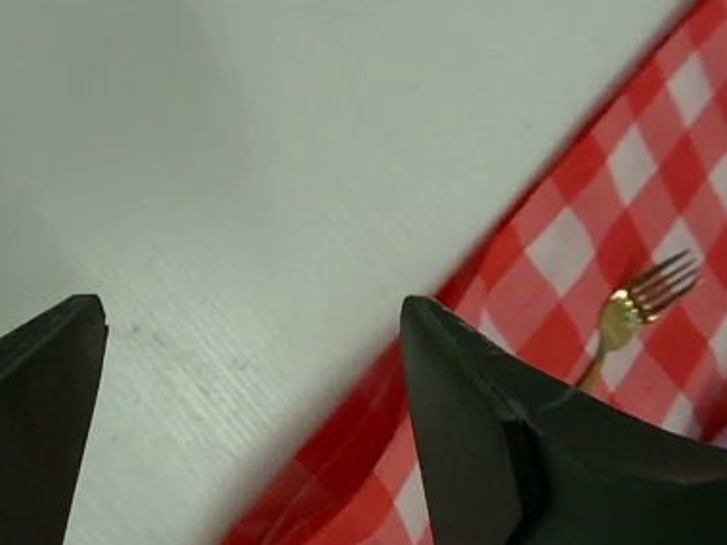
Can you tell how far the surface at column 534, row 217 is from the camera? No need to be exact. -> 33 centimetres.
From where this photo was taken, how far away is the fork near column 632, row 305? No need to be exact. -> 36 centimetres.
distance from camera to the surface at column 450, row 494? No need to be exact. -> 12 centimetres.
